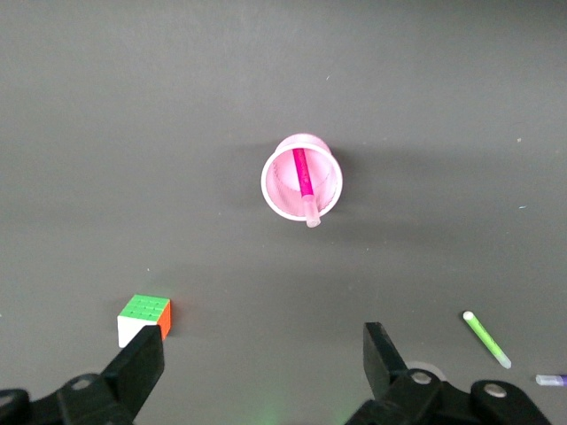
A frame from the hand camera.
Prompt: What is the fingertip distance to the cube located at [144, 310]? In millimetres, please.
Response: 432 mm

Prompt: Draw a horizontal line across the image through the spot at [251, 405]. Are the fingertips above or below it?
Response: above

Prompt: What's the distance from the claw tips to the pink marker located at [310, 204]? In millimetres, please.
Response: 243 mm

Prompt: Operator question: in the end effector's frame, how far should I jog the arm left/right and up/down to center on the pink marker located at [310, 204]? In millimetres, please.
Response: right by 37 mm, up by 56 mm

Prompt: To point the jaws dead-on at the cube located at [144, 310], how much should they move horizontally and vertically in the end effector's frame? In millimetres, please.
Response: left by 211 mm, down by 116 mm

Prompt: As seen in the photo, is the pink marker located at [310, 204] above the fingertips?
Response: yes

